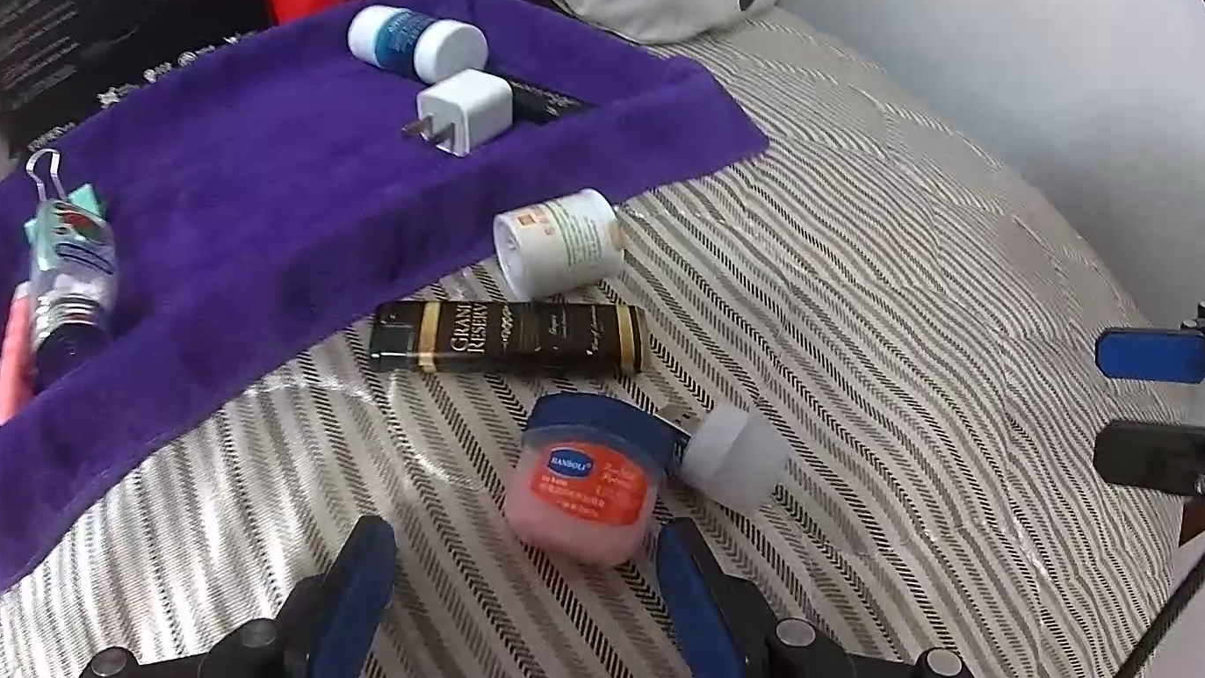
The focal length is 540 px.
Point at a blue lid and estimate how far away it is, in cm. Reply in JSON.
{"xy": [659, 439], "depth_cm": 12.3}
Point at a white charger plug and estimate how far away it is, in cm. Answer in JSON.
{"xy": [464, 110], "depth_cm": 18.8}
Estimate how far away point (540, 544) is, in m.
0.115
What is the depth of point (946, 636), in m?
0.107
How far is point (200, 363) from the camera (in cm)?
12.9
